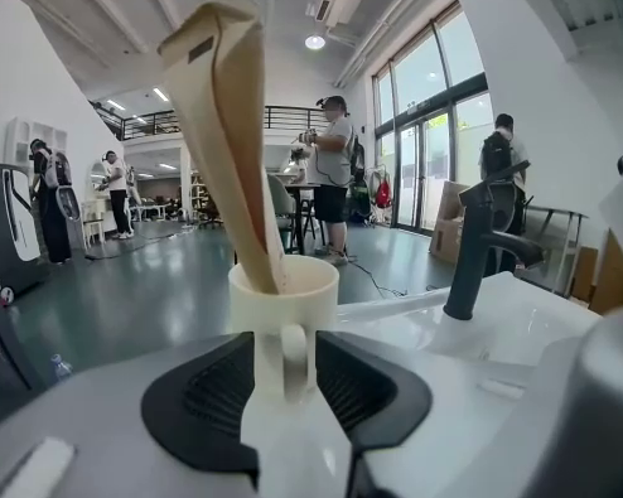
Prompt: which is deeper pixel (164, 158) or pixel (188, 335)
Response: Pixel (164, 158) is the farther one.

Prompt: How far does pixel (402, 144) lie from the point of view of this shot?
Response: Looks like 4.02 metres.

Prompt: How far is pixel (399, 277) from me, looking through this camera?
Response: I'd estimate 1.63 metres.

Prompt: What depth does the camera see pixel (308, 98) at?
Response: It's 5.33 metres away.

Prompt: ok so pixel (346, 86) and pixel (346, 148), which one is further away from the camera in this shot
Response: Probably pixel (346, 86).

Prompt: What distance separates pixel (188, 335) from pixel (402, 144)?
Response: Around 5.18 metres.

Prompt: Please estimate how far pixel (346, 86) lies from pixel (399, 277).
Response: Just about 6.95 metres.

